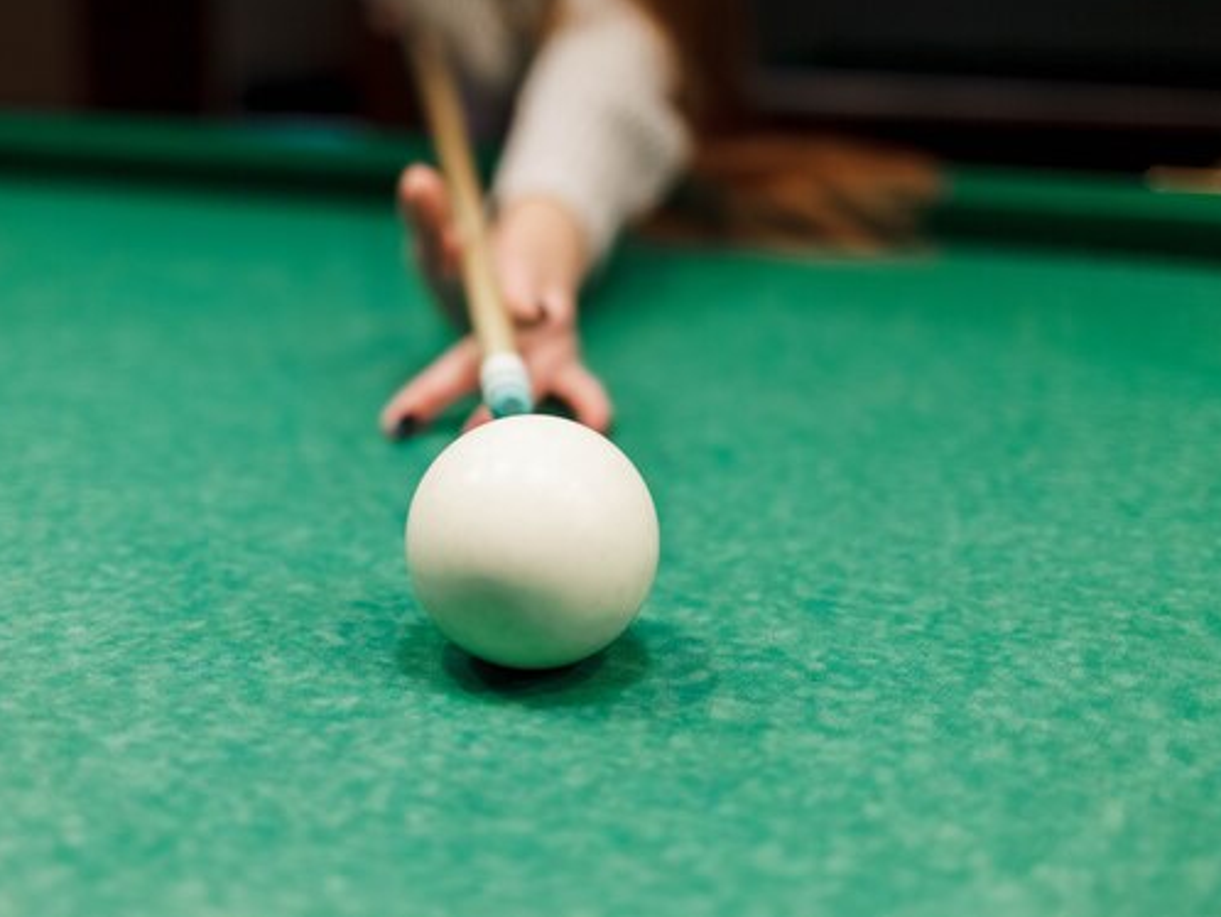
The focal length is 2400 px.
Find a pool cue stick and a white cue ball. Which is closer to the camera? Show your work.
Pool cue stick: pixel (471, 229), depth ≈ 88.9 cm
White cue ball: pixel (533, 543), depth ≈ 61.2 cm
Depths: 61.2 < 88.9
Closer to the camera: white cue ball
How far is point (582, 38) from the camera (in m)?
1.127
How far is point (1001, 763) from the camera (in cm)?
59.0
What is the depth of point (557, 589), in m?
0.611
